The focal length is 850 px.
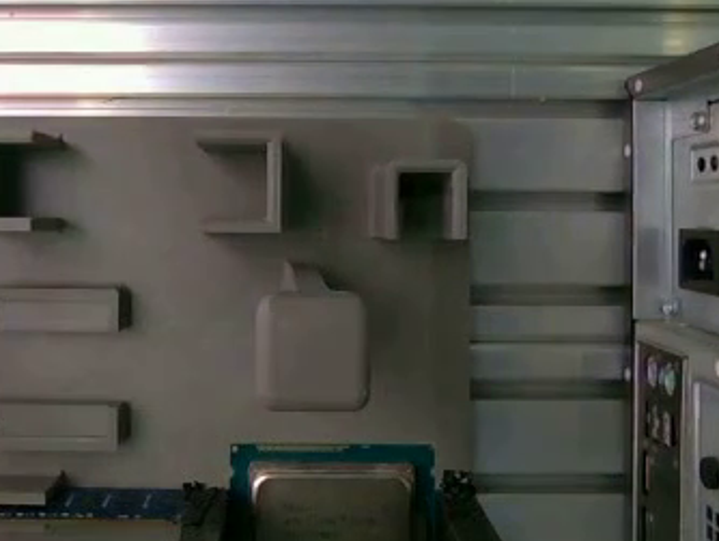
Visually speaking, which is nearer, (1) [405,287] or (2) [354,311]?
(2) [354,311]

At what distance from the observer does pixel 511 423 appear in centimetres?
37.3

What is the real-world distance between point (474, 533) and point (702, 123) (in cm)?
23.9

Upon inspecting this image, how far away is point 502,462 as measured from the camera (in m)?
0.374

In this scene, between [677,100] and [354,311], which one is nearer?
[354,311]

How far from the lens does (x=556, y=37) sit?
0.364m

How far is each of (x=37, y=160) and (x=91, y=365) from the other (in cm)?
8.8

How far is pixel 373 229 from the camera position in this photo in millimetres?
354

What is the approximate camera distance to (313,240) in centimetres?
35.5

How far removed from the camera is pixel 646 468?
0.357 meters

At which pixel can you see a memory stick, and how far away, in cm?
[82, 503], 33.9 cm

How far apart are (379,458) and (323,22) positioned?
0.242 meters

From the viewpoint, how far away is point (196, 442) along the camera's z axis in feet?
1.170

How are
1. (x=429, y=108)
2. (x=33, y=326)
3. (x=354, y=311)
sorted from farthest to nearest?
(x=429, y=108) → (x=33, y=326) → (x=354, y=311)

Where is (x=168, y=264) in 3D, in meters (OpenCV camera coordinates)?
(-0.079, -0.003, 0.351)

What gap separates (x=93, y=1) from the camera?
13.67 inches

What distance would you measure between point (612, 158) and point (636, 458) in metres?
0.123

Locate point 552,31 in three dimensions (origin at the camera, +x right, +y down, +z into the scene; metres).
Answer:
(0.082, -0.102, 0.363)

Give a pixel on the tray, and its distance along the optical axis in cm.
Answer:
(207, 307), 35.3 cm
